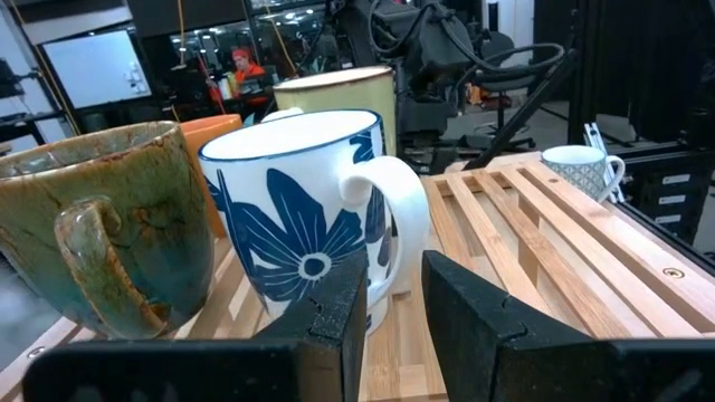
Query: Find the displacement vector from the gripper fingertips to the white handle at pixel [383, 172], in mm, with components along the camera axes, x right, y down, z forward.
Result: -2, -30, 18
